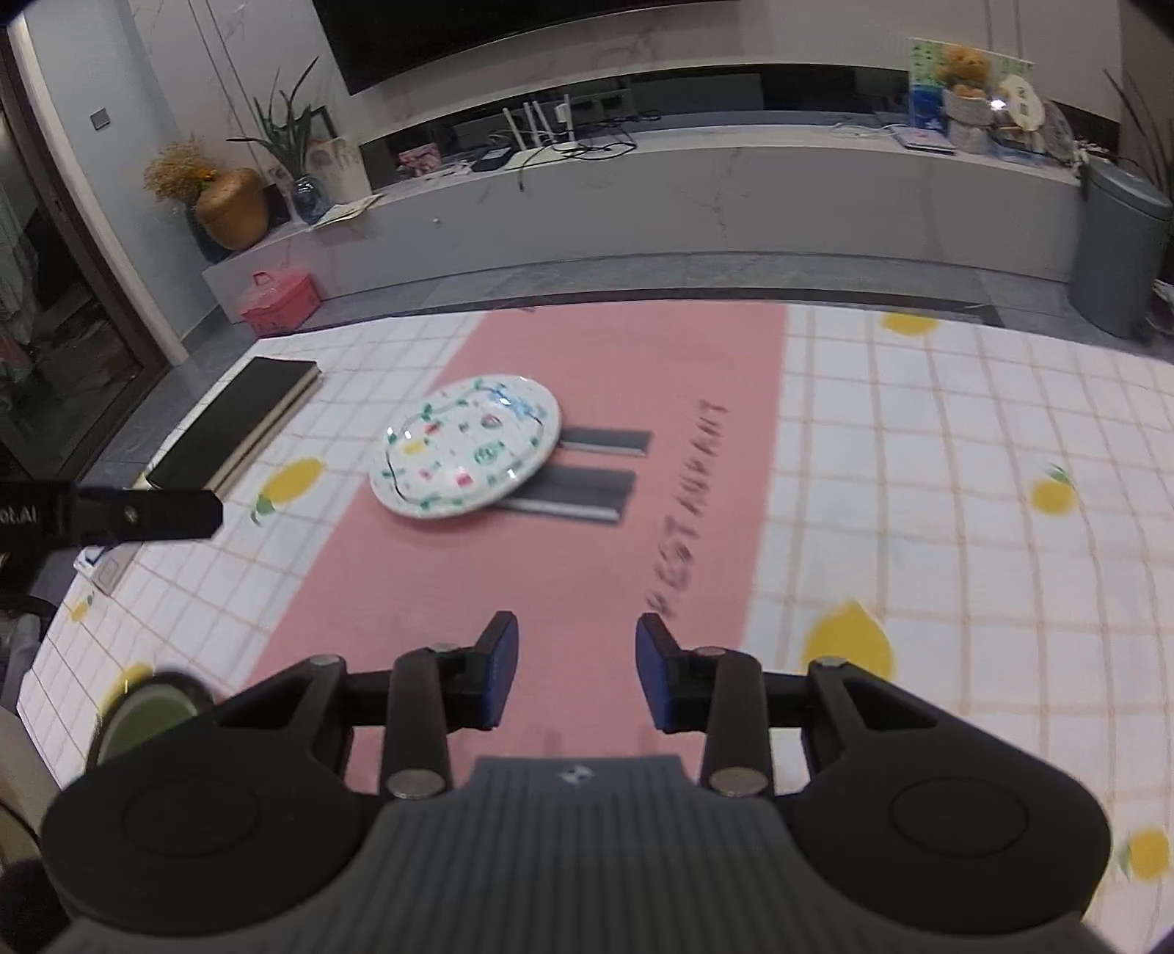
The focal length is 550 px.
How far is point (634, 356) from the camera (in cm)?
42.1
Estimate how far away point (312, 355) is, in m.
0.589
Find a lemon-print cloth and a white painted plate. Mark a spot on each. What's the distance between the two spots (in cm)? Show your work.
Lemon-print cloth: pixel (968, 531), depth ~ 25.4 cm
White painted plate: pixel (475, 439), depth ~ 39.4 cm
Offset in the image plane ~ 30.2 cm
Depth offset = 39.4 - 25.4 = 14.0 cm
Straight-line distance = sqrt(offset in the image plane**2 + depth offset**2) = sqrt(30.2**2 + 14.0**2) = 33.3 cm
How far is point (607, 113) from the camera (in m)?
1.285
